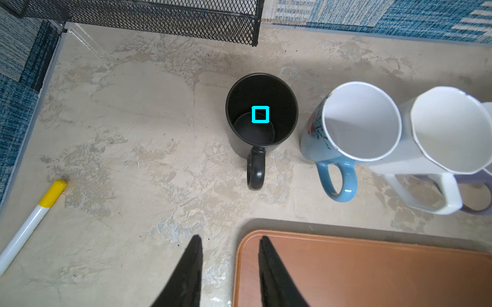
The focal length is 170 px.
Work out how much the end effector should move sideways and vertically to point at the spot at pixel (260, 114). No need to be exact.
Getting the TCP in line with the spot at pixel (260, 114) takes 4 cm right and 1 cm up.
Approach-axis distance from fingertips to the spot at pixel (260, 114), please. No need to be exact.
Projected onto the approach axis, the distance from the fingertips to the spot at pixel (260, 114) comes to 21 cm.
